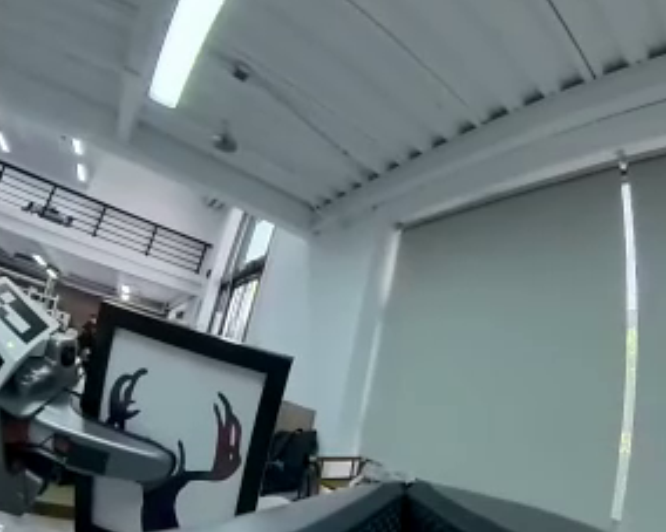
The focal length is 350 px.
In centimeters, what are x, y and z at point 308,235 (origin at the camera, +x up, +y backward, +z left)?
(31.6, -374.7, 25.6)

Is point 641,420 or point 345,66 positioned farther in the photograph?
point 345,66

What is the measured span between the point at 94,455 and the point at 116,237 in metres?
8.684

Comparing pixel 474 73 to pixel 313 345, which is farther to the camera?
pixel 313 345

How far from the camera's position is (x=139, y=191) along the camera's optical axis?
7824 mm

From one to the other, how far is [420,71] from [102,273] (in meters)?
8.442

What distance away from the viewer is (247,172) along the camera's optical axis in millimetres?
3348

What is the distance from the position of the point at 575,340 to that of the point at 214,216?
843.7 cm

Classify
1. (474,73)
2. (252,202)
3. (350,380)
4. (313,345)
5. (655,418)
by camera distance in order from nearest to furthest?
(655,418) < (474,73) < (350,380) < (313,345) < (252,202)

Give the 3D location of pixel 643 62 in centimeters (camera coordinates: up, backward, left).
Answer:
(108.4, -123.1, -142.8)

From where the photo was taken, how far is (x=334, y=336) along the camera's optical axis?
2.786 metres

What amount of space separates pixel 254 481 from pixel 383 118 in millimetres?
2389

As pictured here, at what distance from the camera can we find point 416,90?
6.573 feet

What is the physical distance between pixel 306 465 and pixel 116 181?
774.5cm

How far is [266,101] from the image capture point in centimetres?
241.3

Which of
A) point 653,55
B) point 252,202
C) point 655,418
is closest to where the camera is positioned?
point 655,418

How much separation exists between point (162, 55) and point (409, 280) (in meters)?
2.048

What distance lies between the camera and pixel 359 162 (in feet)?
9.293

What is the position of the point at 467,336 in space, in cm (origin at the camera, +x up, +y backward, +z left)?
(-40.2, -192.4, -77.6)

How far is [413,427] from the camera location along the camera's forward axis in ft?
6.556

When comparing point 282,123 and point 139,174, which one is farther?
point 139,174

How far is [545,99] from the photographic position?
5.579 feet

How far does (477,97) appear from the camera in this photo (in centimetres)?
190.6
